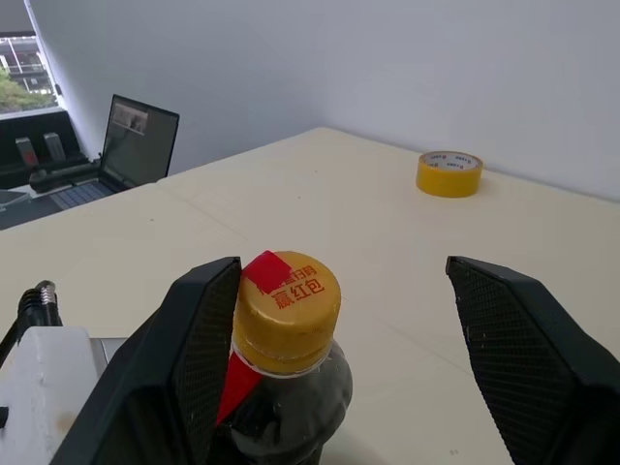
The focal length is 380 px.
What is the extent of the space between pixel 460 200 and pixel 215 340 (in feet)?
1.73

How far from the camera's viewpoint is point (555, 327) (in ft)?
0.22

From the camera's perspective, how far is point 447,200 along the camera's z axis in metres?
0.54

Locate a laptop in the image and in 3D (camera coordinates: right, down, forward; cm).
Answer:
(139, 130), at (-39.2, -24.9, 91.2)

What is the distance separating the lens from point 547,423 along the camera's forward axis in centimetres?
6.4

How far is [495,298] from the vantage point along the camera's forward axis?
80mm

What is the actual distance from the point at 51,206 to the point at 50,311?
85.7cm

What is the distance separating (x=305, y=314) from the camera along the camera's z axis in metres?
0.10

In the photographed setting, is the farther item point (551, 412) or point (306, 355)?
point (306, 355)

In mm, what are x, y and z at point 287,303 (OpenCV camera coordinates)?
(-4, 18, 98)

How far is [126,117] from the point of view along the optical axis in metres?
0.92

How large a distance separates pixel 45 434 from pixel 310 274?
71 mm

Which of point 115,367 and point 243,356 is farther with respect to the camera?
point 243,356

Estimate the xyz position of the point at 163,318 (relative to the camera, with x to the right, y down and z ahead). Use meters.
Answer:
(-0.025, 0.015, 0.067)

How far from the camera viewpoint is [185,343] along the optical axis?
63 mm

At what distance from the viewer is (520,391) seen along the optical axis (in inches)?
2.77

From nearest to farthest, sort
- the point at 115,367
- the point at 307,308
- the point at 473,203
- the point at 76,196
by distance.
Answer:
the point at 115,367, the point at 307,308, the point at 473,203, the point at 76,196
